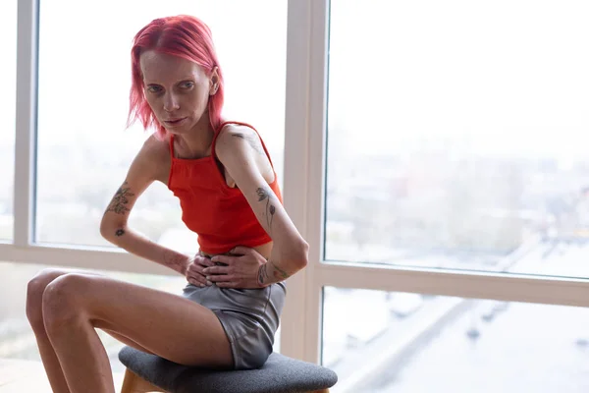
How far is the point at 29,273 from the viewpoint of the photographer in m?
2.81

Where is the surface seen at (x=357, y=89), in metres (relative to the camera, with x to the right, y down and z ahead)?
(0.21, -0.35, 2.34)

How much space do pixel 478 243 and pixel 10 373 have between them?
1859 mm

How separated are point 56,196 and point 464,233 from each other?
5.09 ft

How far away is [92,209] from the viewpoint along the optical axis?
2.71 meters

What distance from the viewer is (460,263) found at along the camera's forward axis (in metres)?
2.25

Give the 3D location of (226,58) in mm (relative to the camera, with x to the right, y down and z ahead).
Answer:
(-238, -480, 2479)

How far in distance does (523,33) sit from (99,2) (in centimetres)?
153

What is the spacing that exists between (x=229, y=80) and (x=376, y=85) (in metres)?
0.52

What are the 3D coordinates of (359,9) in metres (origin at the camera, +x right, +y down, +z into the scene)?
(0.21, -0.61, 2.32)

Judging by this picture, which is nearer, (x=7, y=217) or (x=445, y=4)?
(x=445, y=4)

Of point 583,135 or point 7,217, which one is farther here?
point 7,217

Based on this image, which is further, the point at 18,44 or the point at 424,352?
the point at 18,44

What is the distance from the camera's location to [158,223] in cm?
261

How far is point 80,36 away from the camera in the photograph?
2.69 m

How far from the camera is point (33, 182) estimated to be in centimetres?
277

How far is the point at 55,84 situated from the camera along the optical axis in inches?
108

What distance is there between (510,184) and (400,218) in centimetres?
36

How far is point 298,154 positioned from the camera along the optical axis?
2.37 meters

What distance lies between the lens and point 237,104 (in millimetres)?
2467

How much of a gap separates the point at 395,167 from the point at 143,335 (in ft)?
3.49
